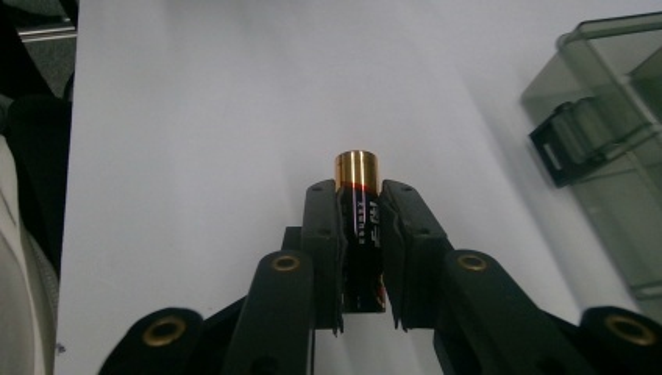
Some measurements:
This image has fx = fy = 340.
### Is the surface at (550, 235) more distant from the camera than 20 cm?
no

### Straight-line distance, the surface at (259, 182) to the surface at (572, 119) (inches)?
4.9 in

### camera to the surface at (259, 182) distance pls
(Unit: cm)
13.9 cm

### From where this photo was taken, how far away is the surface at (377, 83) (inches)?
6.5 in

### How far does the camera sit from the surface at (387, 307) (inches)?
4.8 in

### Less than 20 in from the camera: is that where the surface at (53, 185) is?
yes

